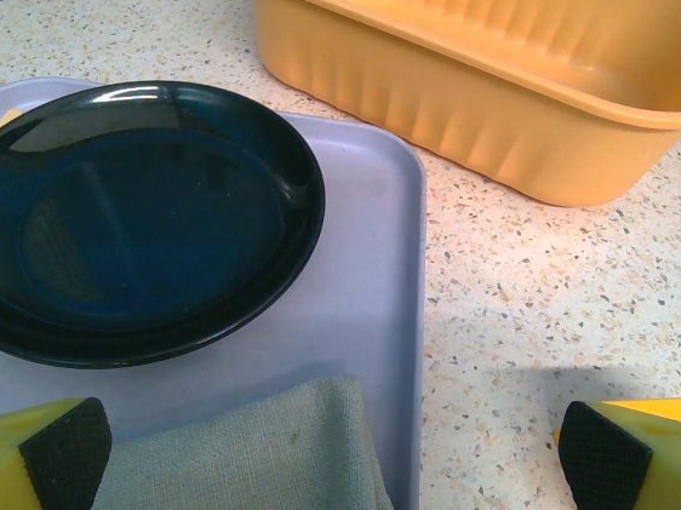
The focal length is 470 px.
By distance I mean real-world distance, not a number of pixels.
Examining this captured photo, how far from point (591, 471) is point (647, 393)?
121mm

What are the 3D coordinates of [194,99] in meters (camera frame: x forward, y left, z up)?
(0.223, 0.070, 0.074)

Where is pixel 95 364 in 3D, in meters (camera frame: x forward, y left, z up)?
(0.142, 0.076, -0.034)

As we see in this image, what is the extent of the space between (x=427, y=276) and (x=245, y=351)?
3.27 inches

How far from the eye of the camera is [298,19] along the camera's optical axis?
22.7 cm

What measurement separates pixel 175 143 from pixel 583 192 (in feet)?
0.627

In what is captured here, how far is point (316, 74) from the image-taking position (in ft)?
0.829

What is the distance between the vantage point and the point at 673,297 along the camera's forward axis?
8.21 inches

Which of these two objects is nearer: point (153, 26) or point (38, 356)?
point (38, 356)

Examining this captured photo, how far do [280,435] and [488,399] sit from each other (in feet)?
0.267

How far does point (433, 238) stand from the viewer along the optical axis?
0.217m

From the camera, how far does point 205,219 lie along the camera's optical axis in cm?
19.7

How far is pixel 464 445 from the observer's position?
16.2 cm

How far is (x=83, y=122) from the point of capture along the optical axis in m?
0.213

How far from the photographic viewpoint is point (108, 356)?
0.144 m

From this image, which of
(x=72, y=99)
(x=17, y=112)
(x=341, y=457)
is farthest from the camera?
(x=17, y=112)

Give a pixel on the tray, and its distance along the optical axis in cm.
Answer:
(382, 267), 20.1 cm

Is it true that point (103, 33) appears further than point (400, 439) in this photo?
Yes
